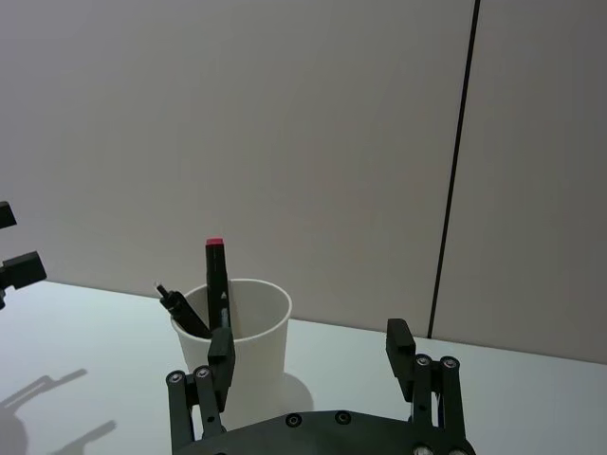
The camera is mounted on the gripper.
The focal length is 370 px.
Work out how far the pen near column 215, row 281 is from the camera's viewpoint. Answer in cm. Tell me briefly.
Maybe 29.0cm.
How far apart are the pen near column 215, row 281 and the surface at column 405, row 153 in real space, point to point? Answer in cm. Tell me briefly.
Roughly 21.7cm.
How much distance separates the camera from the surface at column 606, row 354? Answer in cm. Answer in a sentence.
That's 38.5cm.
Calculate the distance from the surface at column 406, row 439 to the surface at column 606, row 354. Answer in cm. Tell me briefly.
~40.5cm
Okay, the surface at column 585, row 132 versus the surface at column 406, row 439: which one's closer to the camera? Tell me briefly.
Going with the surface at column 406, row 439.
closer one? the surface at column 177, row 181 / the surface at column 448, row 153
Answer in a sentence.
The closer one is the surface at column 448, row 153.
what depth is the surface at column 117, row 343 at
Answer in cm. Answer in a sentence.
I'd say 41.5cm.
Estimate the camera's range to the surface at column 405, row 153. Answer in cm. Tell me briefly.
36.5cm.
